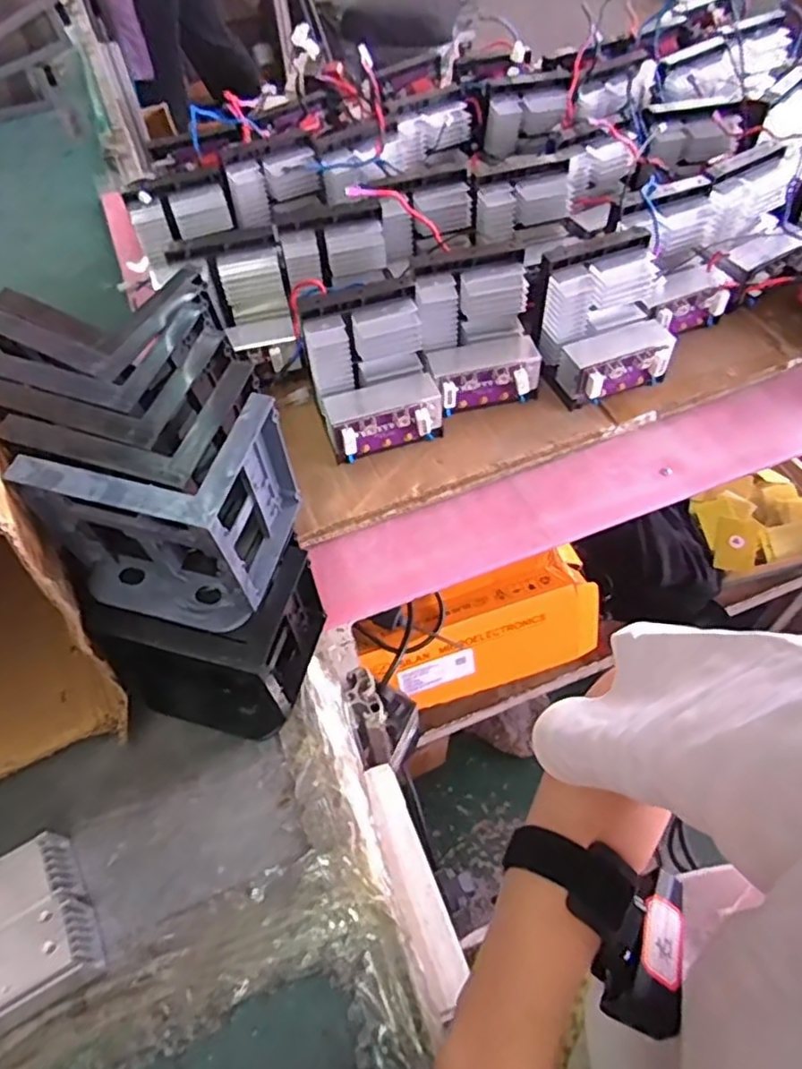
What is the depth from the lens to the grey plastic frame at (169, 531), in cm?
38.4
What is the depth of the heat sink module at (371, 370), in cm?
57.2
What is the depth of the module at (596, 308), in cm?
60.1
